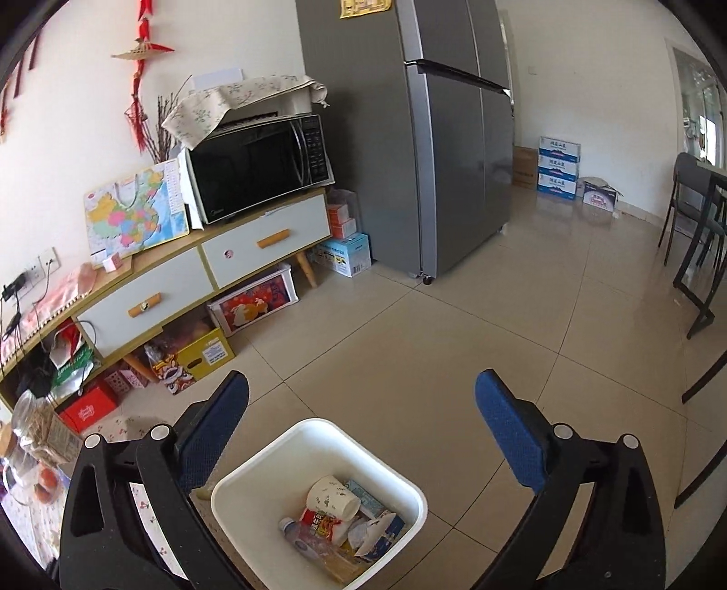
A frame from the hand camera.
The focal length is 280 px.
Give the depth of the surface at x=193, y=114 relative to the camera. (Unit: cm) Looks like 52.4cm.
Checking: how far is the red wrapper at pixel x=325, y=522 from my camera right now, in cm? That's 38.4cm.
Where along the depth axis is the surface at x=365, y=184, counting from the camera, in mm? 1036mm.
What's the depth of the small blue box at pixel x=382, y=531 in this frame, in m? About 0.344m.
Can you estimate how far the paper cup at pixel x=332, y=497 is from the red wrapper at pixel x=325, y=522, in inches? Roughly 2.6in.
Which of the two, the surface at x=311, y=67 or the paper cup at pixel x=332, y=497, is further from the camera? The surface at x=311, y=67 is the farther one.
